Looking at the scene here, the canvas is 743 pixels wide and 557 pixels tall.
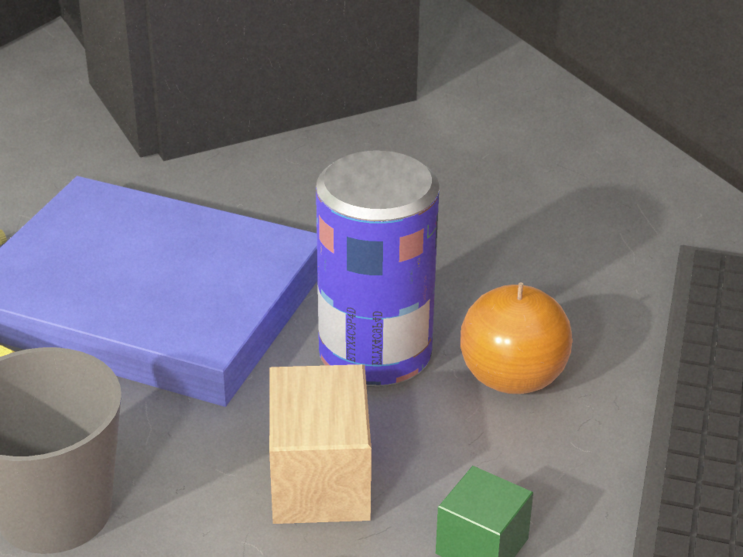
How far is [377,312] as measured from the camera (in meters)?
0.765

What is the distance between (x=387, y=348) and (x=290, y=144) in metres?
0.279

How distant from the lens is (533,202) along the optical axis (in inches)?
37.66

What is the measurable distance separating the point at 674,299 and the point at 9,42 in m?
0.589

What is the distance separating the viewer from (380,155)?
2.533 feet

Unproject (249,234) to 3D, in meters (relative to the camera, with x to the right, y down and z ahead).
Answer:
(-0.076, -0.028, 0.876)

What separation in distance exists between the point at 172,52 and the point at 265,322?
23.6 cm

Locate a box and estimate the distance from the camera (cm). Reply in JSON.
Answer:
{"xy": [153, 286], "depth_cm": 83.2}

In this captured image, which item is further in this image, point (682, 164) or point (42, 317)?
point (682, 164)

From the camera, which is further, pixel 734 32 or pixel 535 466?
pixel 734 32

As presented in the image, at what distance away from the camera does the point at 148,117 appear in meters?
0.979

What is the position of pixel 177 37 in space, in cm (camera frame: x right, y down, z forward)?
(-13.0, -16.2, 94.5)

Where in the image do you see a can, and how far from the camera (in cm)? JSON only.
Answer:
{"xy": [377, 264], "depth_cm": 74.5}

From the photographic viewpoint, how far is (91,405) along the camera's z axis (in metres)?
0.714

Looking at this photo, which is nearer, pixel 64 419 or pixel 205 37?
pixel 64 419

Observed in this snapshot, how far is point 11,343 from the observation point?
82.6 cm

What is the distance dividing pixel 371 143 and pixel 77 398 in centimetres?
37.0

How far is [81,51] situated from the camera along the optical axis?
1.126 m

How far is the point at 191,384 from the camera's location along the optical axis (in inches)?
30.97
